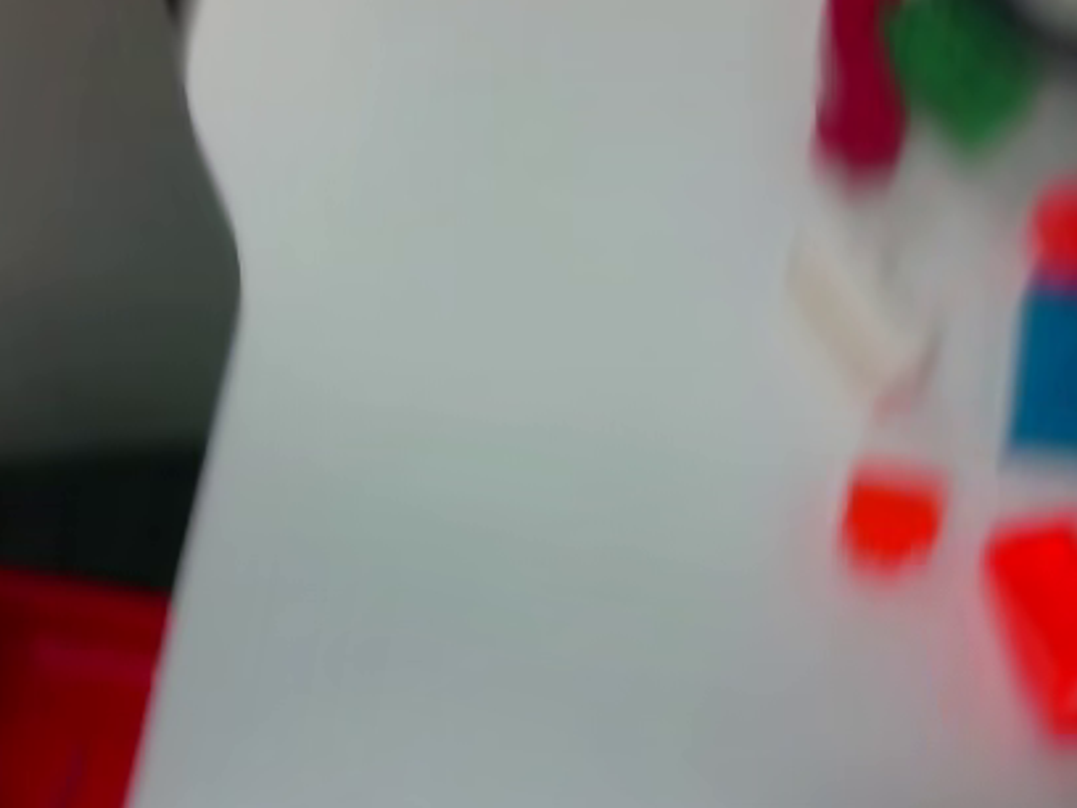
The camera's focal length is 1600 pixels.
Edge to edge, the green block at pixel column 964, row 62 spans 0.031 m.
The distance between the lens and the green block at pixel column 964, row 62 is 0.304 m.
